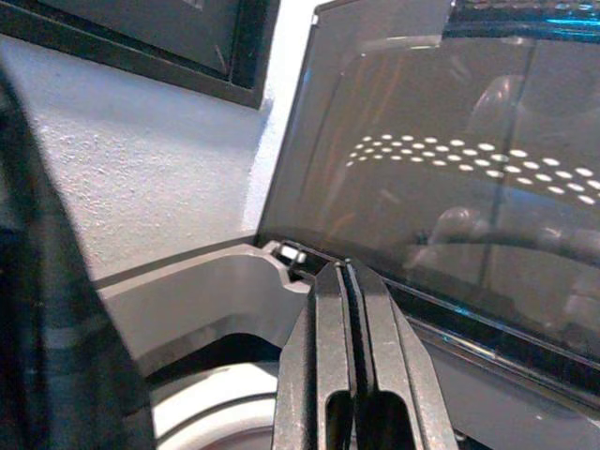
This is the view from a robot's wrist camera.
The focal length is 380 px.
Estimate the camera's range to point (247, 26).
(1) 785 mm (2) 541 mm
2

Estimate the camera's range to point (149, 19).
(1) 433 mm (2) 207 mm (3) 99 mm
1

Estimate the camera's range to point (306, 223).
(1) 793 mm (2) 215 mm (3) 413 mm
3

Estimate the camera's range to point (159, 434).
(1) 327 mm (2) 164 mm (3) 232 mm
1

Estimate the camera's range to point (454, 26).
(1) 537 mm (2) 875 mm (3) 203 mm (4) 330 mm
4

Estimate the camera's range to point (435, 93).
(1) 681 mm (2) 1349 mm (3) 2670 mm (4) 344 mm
4

